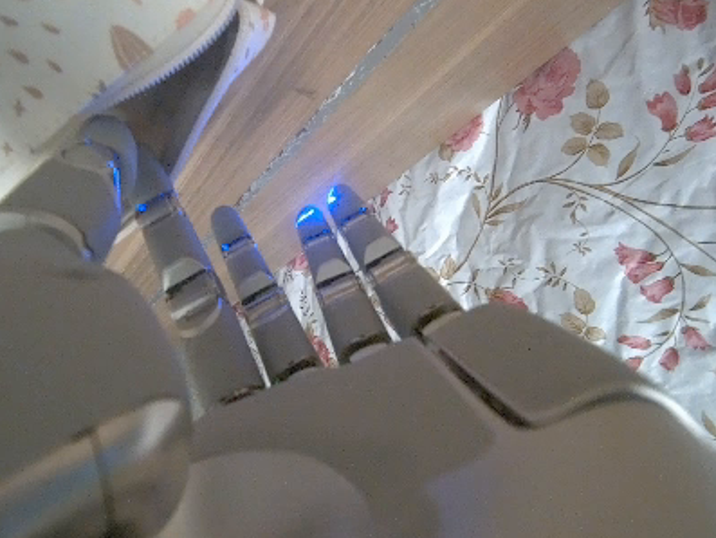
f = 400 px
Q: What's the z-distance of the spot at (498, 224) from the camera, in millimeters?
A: 482 mm
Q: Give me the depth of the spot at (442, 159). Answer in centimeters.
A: 49.6 cm
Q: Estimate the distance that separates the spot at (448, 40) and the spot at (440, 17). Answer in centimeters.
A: 3.1 cm
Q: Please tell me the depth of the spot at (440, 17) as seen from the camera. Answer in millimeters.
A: 240 mm
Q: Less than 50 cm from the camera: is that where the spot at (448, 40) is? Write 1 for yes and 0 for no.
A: 1
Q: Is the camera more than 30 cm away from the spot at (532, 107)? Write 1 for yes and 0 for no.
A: 1
